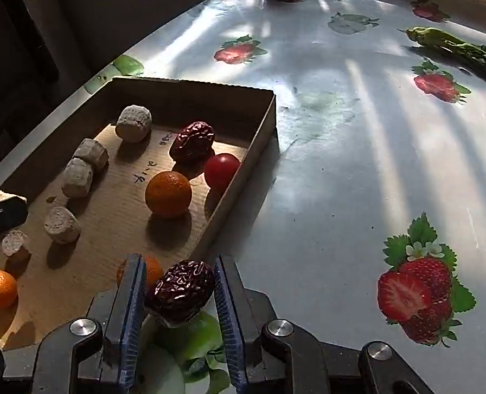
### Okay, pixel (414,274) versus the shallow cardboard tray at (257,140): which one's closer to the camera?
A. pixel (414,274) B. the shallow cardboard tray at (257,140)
A.

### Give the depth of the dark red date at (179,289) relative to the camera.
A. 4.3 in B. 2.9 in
A.

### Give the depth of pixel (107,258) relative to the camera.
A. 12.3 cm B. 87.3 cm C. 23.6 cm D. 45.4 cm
C.

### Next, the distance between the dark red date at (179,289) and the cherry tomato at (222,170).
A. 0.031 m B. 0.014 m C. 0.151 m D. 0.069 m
C.

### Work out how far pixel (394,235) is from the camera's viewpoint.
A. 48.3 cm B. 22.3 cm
B.

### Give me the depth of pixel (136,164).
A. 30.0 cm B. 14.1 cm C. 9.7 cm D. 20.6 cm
A.

